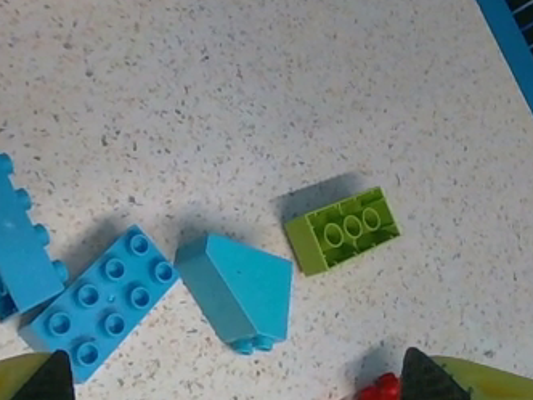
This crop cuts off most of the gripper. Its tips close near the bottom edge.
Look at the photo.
With respect to the gripper tips, the lateral displacement of the lime green brick near (x=337, y=232) is five centimetres to the right.
Only counting the approach direction, the lime green brick near (x=337, y=232) is forward of the fingertip plane by twenty-two centimetres.
Ignoring sideways offset, the blue lego near (x=2, y=246) is ahead of the fingertips along the gripper's pointing direction by twelve centimetres.
To reach the blue lego near (x=2, y=246), the hand has to go left.
